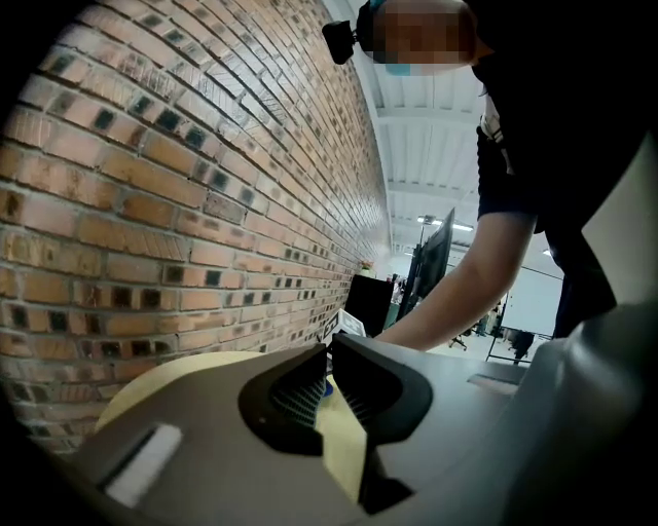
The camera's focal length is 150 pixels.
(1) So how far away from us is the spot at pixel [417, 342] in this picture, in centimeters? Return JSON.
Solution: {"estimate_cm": 25.5}
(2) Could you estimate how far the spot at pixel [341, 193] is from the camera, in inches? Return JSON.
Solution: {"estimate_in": 37.0}
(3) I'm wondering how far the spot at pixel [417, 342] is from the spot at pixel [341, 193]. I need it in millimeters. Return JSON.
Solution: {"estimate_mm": 906}
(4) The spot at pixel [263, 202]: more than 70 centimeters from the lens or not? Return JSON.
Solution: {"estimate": false}
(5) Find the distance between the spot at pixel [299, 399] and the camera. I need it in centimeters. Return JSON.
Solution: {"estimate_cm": 7.1}
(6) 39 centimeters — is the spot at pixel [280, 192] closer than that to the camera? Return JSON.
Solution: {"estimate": false}
